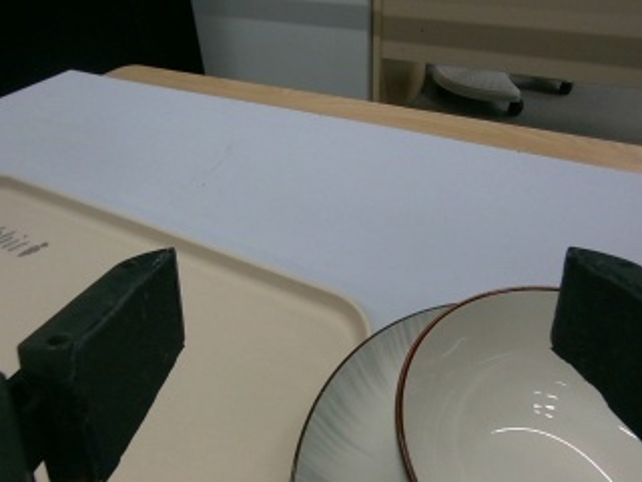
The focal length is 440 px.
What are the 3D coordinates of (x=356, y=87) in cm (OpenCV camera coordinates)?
(12.0, -52.2, 147.8)

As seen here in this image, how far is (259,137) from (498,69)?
3.659 ft

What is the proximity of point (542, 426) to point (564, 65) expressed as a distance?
130.4 centimetres

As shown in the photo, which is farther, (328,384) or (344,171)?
(344,171)

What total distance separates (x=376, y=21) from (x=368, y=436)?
139.8cm

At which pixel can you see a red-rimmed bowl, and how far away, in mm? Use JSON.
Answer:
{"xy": [494, 402], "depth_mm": 180}

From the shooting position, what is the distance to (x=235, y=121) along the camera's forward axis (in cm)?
45.7

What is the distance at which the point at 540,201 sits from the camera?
32.3 cm

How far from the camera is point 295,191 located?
35.0 cm

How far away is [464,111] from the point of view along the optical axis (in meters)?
1.71

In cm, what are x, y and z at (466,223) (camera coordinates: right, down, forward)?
(10.3, -1.2, 30.7)

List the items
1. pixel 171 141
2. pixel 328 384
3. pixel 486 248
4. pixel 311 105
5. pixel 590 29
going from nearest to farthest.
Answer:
pixel 328 384, pixel 486 248, pixel 171 141, pixel 311 105, pixel 590 29

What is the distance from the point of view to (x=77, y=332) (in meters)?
0.06

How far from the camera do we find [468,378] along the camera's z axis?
17.3cm

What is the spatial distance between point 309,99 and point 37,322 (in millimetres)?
390

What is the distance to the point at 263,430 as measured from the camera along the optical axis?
0.652 feet

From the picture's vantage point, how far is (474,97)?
1715mm

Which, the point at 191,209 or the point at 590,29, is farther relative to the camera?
the point at 590,29
